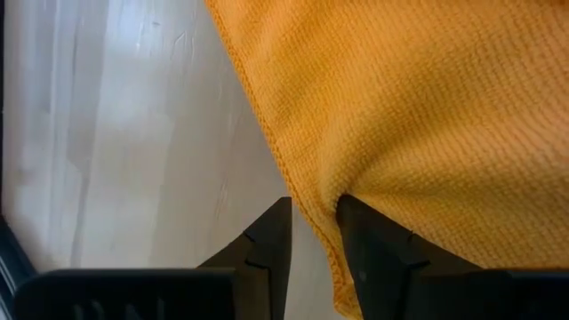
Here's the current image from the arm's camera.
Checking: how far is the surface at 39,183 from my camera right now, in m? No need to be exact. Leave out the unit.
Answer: 0.27
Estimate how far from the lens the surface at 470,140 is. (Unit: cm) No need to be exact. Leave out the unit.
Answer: 8
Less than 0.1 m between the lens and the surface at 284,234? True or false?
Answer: True.
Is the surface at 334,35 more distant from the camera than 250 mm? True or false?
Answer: False.
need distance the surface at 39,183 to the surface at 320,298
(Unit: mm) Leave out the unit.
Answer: 301
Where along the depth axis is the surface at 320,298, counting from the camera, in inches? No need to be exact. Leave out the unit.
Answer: 4
